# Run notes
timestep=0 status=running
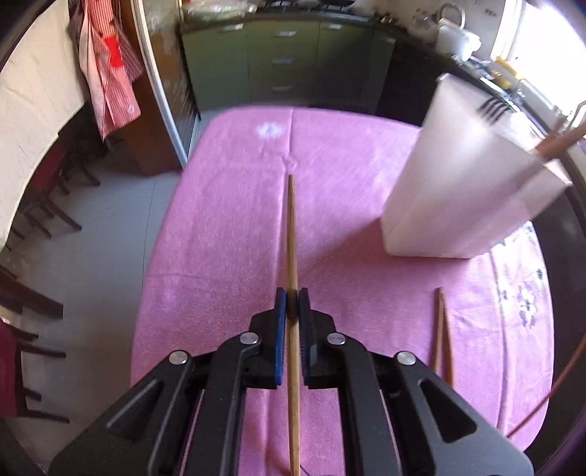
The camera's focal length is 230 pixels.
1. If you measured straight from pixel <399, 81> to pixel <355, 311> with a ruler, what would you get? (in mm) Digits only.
1453
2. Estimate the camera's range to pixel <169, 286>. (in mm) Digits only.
187
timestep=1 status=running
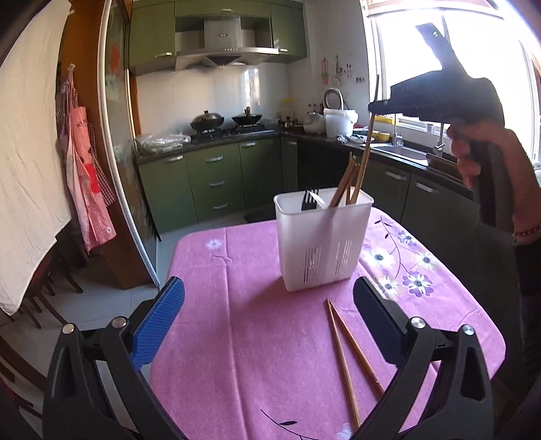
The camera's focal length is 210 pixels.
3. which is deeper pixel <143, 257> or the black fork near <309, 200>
pixel <143, 257>
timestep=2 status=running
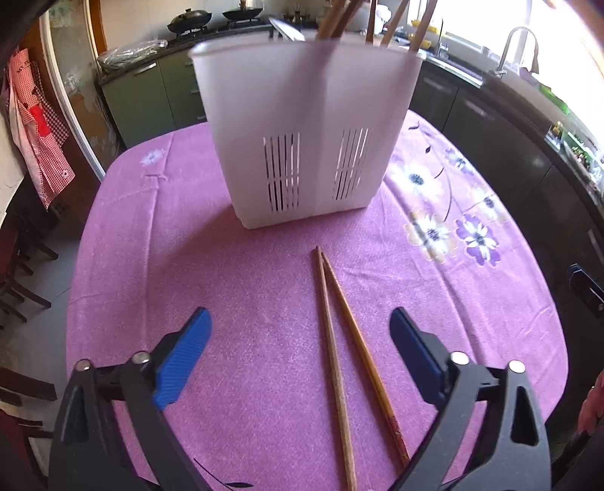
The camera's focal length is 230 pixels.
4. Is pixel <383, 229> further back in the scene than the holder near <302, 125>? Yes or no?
yes
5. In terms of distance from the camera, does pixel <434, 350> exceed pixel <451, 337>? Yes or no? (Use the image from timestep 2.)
no
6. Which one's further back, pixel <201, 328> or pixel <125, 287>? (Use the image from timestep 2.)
pixel <125, 287>
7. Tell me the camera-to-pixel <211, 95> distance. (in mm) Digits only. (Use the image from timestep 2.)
97
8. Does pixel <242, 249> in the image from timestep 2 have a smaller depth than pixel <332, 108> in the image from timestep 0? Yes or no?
yes
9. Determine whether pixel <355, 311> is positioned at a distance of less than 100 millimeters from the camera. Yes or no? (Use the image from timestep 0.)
no
